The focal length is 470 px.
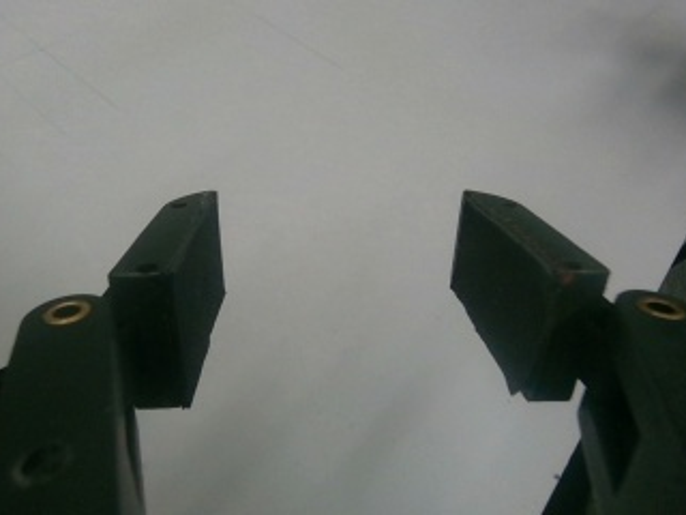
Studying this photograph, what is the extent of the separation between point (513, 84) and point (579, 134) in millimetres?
52

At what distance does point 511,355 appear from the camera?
0.091m

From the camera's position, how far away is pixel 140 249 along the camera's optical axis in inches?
3.26

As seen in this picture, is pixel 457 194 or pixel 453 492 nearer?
pixel 453 492

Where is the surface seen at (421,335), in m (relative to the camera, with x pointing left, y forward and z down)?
(-0.033, 0.199, 0.033)

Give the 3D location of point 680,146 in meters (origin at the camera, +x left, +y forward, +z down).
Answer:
(-0.202, 0.289, -0.066)

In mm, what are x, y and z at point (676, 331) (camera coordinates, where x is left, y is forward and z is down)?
(-49, 71, 11)

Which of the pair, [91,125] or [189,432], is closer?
[189,432]

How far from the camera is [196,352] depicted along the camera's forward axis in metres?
0.087

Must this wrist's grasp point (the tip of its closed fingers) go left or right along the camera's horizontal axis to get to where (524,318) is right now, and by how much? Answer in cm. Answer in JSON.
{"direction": "right", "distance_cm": 3.5}

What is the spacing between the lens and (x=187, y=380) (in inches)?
3.23

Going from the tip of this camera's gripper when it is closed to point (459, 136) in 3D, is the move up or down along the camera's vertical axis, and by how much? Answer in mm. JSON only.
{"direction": "up", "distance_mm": 64}

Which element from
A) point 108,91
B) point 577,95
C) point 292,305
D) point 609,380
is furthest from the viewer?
point 577,95

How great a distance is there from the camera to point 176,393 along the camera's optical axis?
82 millimetres

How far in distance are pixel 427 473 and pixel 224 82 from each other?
0.746ft

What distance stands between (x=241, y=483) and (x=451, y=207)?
0.160 metres

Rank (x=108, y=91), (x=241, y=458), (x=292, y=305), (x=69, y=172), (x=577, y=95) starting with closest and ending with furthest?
(x=241, y=458) → (x=292, y=305) → (x=69, y=172) → (x=108, y=91) → (x=577, y=95)

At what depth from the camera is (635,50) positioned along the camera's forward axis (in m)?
0.341

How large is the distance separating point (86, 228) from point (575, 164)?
0.847ft

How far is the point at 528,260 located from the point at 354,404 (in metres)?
0.113

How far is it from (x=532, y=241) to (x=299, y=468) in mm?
120

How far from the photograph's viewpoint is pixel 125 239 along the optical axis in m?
0.203

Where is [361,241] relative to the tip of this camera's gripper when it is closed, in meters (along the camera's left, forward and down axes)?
(-0.010, 0.113, -0.003)

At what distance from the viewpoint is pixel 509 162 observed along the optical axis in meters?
0.264

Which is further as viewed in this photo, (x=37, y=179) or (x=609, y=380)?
(x=37, y=179)

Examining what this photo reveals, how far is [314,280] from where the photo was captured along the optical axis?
0.206 metres

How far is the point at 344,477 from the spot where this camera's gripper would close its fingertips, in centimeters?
10.1
